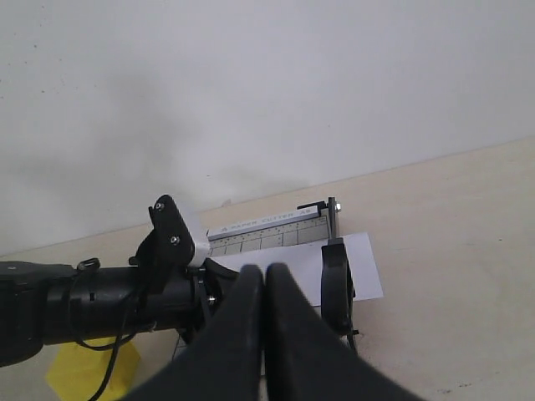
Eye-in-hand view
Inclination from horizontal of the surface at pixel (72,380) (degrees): 89
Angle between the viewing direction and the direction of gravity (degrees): 62
